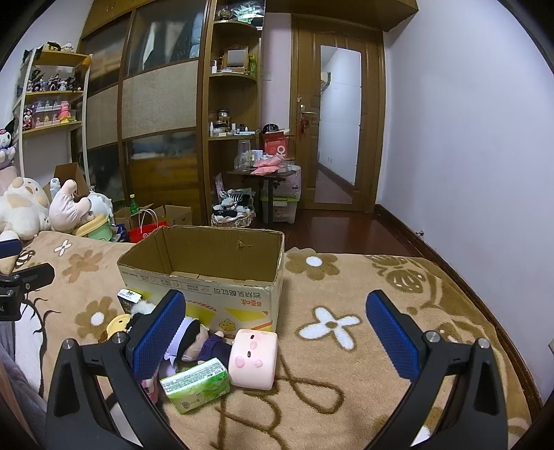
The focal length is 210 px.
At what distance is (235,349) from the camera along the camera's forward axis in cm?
21.5

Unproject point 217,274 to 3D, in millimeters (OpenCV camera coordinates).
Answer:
(-116, 88, 409)

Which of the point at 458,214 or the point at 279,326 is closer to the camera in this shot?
the point at 279,326

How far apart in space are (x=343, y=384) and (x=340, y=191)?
6.609ft

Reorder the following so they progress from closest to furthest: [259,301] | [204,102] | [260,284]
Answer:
[259,301], [260,284], [204,102]

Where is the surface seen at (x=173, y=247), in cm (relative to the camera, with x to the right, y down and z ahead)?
(-20.6, 3.5, 39.6)

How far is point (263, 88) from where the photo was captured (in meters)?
1.58

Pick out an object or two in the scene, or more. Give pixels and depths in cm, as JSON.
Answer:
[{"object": "pink pig cube", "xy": [255, 359], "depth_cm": 20.6}, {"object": "green tissue pack", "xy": [195, 384], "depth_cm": 16.5}, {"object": "dark-haired doll", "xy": [200, 341], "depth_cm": 23.9}]

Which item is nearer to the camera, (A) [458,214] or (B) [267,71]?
(A) [458,214]

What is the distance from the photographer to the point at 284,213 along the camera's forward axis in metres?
1.67

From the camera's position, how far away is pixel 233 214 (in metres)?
1.35

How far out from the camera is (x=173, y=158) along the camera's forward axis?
134.7 cm

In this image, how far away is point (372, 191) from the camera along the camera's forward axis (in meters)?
2.00

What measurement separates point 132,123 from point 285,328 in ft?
5.30

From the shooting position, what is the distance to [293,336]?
0.29 meters

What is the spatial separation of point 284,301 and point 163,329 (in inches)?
11.83

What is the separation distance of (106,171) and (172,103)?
900 mm

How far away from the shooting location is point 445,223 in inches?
41.73
